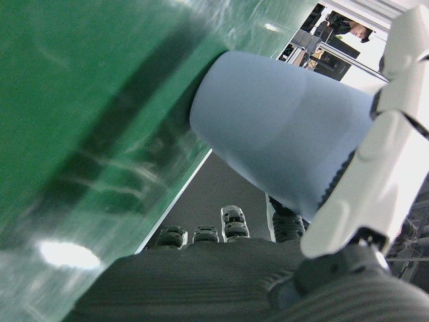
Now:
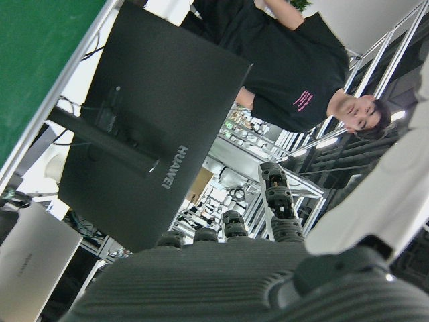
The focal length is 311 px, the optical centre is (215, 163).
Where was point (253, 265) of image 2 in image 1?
on the gripper
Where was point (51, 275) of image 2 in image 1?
out of view
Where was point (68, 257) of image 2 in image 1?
out of view
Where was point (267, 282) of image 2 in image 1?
on the gripper
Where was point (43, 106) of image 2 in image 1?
hidden
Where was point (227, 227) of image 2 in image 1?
on the gripper
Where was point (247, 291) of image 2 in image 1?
on the gripper
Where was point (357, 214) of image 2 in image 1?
on the gripper
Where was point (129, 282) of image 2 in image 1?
on the gripper
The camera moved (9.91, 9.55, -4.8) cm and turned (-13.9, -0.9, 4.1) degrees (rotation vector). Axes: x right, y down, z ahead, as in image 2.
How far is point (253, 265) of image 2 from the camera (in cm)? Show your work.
In image 1: it moves with the camera, so can't triangulate
Depth by eye ≈ 8.8 cm
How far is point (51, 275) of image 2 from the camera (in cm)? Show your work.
In image 1: out of view, so can't triangulate
Depth by eye ≈ 85.7 cm
